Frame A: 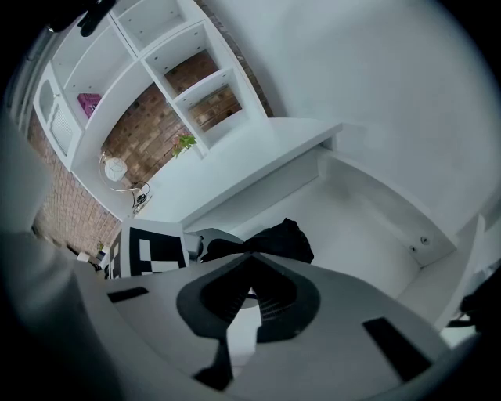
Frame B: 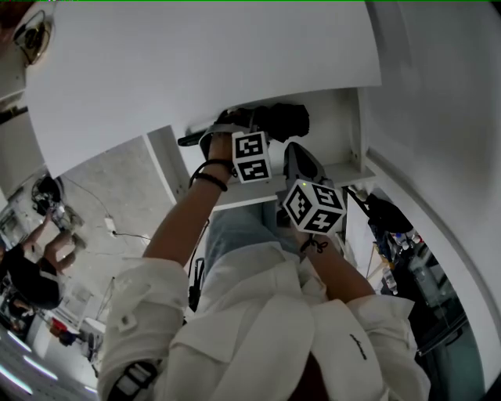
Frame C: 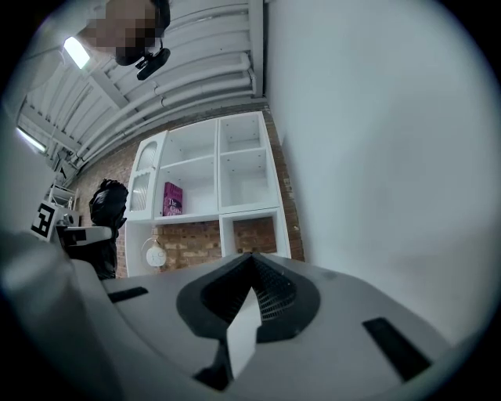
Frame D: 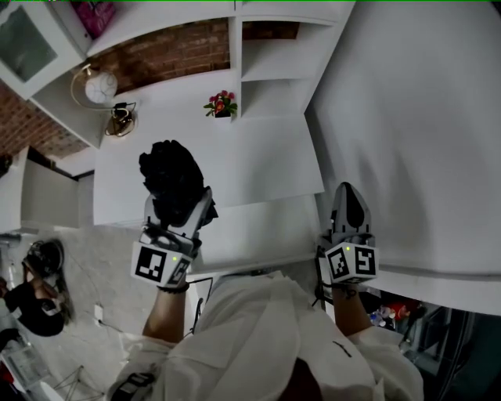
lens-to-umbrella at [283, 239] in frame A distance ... 14.8 cm
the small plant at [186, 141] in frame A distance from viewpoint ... 43.6 cm
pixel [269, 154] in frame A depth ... 20.8 cm
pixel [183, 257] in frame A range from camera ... 10.0 cm
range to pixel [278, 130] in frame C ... 100.9 cm
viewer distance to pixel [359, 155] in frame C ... 24.8 cm
